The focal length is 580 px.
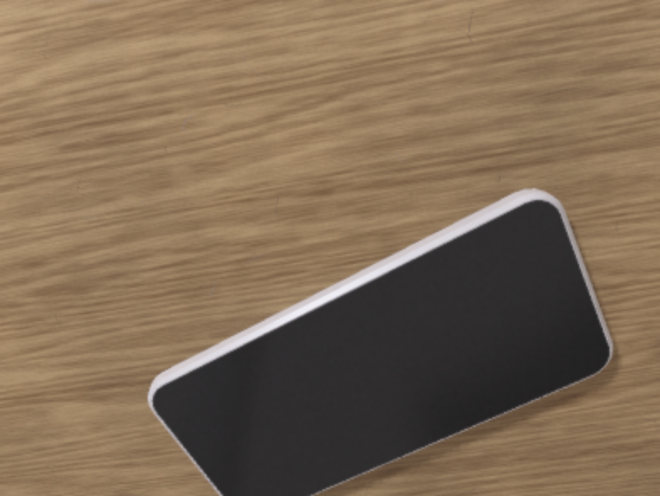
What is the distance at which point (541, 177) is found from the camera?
0.196 m

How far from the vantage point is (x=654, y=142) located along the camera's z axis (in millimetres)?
195

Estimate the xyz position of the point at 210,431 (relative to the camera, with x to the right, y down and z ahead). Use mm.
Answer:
(-45, 69, 209)

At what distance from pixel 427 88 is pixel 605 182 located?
0.067 m

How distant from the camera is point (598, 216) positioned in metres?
0.202

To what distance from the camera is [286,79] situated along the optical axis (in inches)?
7.02

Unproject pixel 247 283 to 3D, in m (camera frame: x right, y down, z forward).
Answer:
(-0.029, 0.013, 0.199)

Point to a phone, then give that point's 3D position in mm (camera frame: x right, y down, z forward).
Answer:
(390, 358), at (21, 40, 205)

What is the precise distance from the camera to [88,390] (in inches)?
8.20

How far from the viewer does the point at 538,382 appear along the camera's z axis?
0.213 meters

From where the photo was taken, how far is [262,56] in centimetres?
17.5

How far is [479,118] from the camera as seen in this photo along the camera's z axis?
187 mm
